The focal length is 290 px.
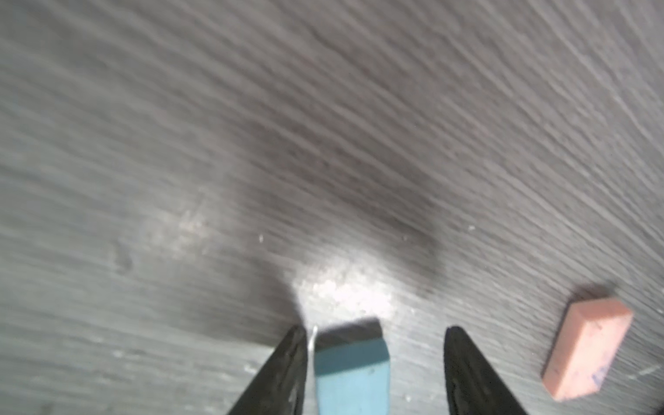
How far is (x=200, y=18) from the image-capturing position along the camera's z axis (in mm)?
62

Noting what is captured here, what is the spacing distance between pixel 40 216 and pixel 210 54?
0.053m

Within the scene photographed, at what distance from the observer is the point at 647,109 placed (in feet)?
0.267

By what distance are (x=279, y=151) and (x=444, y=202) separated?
0.167 feet

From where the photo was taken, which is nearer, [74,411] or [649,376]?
[74,411]

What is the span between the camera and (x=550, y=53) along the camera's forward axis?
0.071m

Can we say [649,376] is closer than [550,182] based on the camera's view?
No

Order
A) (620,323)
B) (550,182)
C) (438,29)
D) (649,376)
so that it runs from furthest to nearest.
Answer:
1. (649,376)
2. (620,323)
3. (550,182)
4. (438,29)

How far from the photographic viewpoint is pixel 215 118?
0.071 metres

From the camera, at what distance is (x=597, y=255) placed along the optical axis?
0.106 metres

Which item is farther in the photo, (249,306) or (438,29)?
(249,306)

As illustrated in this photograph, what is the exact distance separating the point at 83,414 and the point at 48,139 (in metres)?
0.079

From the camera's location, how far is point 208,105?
6.9cm

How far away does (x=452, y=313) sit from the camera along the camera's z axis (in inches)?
4.23

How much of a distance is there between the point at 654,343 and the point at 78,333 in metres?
0.242

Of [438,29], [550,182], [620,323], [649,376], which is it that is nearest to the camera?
[438,29]

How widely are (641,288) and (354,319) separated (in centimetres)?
13.3

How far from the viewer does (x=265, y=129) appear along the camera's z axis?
0.239ft

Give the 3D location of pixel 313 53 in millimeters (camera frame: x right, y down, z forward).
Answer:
(-4, -34, 67)

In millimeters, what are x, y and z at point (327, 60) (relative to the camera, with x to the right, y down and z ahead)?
(-1, -33, 67)

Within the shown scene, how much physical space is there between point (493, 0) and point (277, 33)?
5.3 centimetres

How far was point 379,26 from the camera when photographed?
6.5 cm

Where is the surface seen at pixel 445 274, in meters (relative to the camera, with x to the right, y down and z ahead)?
(0.040, 0.021, 0.099)
